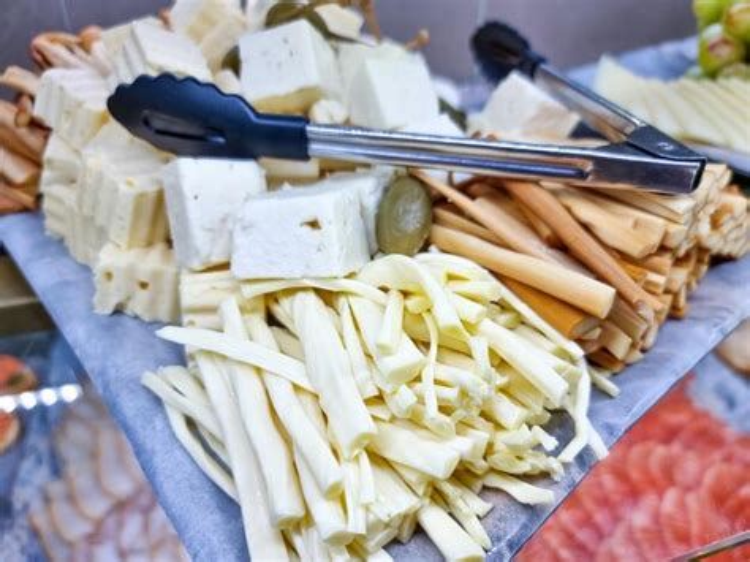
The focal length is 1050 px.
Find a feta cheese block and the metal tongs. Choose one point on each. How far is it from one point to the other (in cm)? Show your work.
Feta cheese block: at (299, 235), depth ≈ 39.5 cm
Metal tongs: at (303, 138), depth ≈ 42.5 cm
Gap in the image plane ≈ 4.0 cm
Depth gap = 42.5 - 39.5 = 3.0 cm
Total distance = sqrt(gap in the image plane^2 + depth gap^2) = sqrt(4.0^2 + 3.0^2) = 5.0 cm
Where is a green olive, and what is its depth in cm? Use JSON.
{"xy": [404, 217], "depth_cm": 42.7}
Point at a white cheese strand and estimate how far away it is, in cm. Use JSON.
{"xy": [263, 429], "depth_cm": 35.8}
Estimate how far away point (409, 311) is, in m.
0.377
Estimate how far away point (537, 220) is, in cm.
42.7
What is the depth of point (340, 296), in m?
0.392
